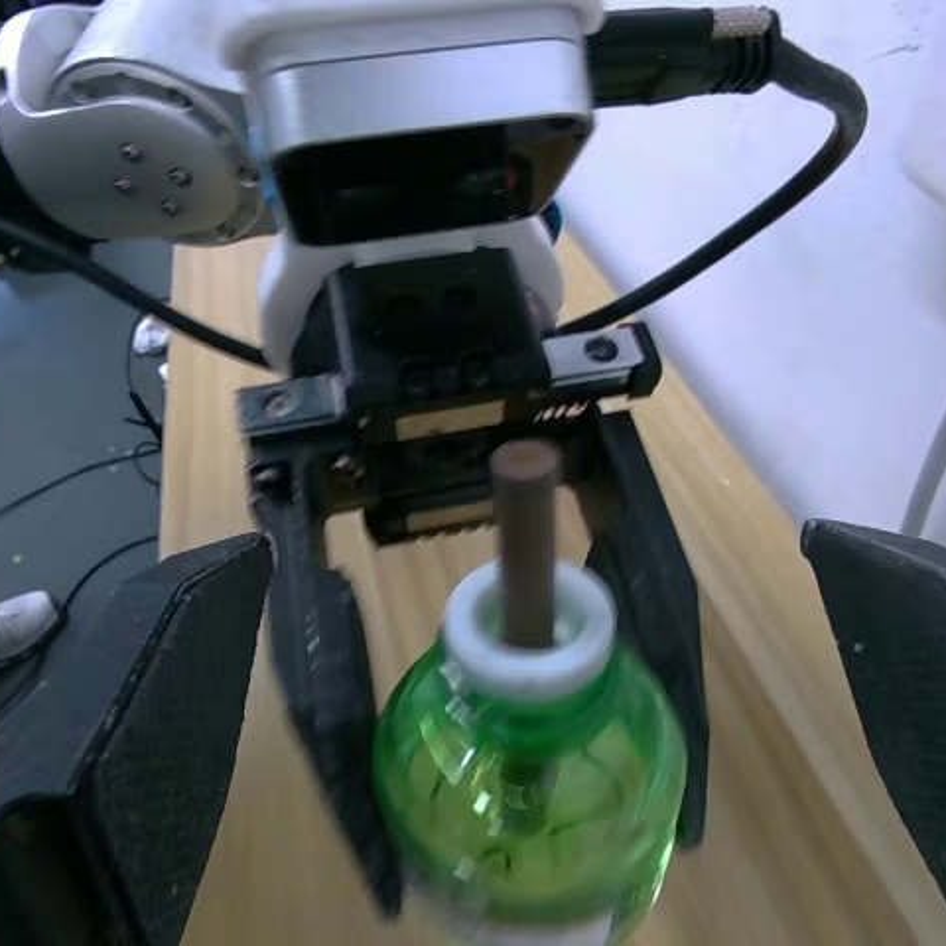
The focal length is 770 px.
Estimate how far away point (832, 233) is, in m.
0.288
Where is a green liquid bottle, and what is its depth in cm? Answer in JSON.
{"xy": [531, 769], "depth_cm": 9.4}
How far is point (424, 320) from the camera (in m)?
0.138
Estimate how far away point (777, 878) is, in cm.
24.5
